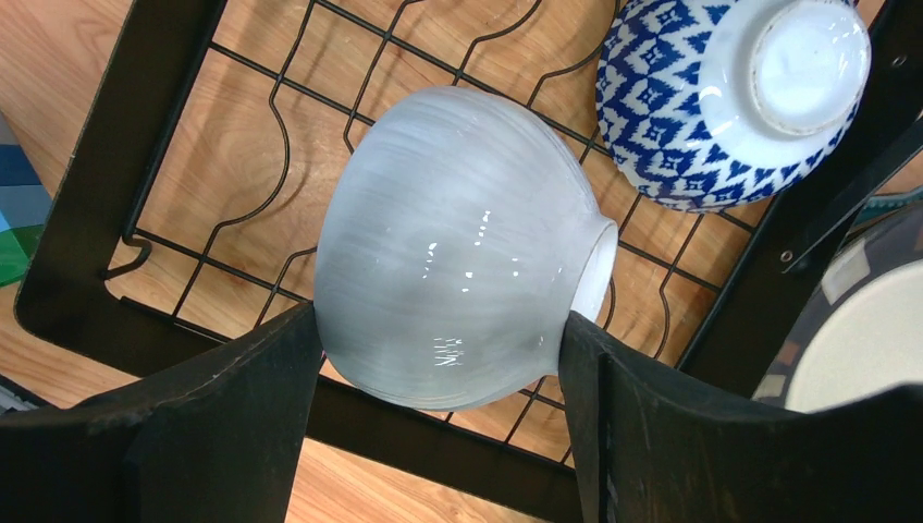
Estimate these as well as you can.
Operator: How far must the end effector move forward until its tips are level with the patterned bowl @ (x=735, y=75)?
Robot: Roughly 0.082 m.
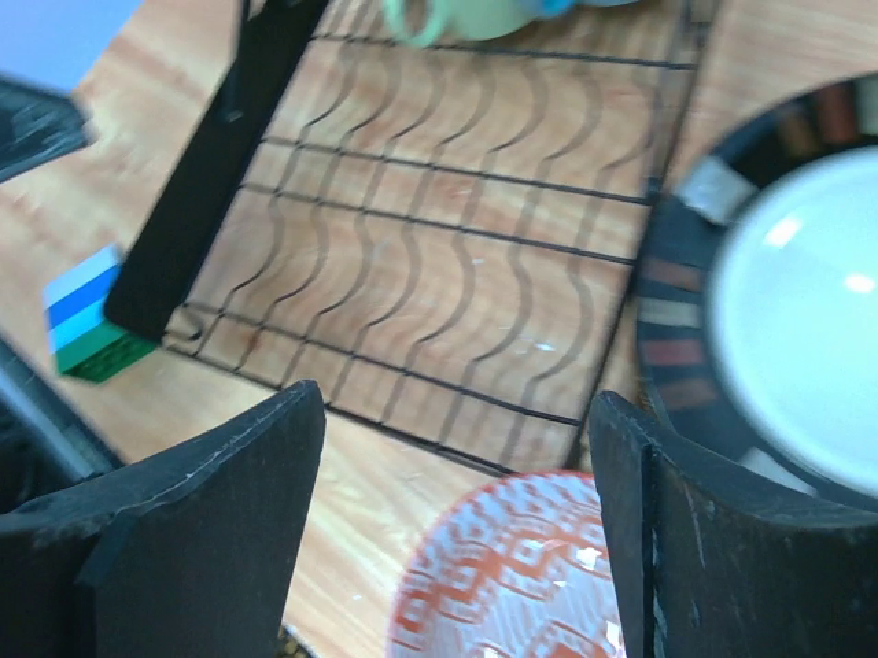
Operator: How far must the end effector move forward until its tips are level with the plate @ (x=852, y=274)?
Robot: Roughly 0.103 m.
